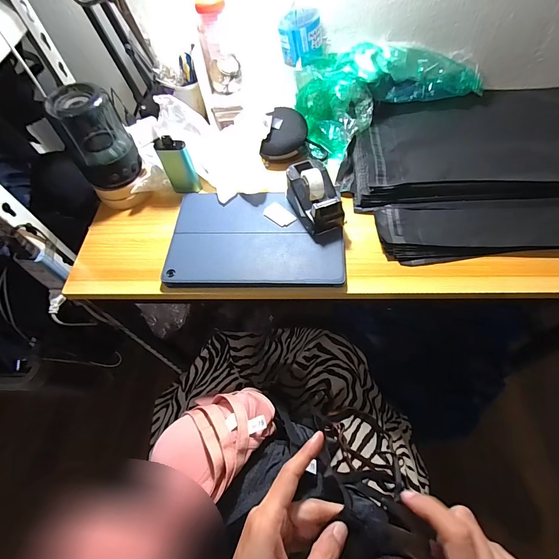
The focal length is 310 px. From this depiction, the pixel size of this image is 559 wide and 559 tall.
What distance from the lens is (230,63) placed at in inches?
19.64

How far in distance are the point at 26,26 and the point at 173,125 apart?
8.53 inches

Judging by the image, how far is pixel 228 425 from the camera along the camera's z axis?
345mm

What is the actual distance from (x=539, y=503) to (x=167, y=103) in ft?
3.994

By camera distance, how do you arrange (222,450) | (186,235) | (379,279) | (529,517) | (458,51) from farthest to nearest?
(529,517) > (458,51) > (186,235) > (379,279) > (222,450)

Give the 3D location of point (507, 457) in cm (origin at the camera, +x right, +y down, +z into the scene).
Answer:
(62.3, 48.6, 86.1)

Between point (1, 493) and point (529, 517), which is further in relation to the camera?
point (1, 493)

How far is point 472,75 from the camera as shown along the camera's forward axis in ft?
1.674

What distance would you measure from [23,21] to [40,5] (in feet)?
0.175

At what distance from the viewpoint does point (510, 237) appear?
1.362 ft

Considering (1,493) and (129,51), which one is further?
(1,493)

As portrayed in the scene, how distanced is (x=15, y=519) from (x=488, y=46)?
1549 millimetres

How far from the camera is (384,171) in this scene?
0.469 meters

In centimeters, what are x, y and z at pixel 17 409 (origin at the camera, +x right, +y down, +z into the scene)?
(-81.0, 40.2, 97.3)

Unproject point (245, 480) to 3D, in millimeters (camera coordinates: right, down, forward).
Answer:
(-37, 214, 334)

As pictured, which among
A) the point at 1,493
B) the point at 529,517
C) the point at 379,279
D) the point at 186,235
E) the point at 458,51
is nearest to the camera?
the point at 379,279

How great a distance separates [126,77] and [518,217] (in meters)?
0.602

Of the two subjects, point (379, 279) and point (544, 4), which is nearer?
point (379, 279)

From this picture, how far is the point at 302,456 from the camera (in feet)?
0.845

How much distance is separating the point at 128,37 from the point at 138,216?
0.248 m

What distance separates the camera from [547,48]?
0.500 meters

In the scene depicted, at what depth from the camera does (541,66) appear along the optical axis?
52.5cm

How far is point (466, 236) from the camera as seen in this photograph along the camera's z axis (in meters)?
0.419
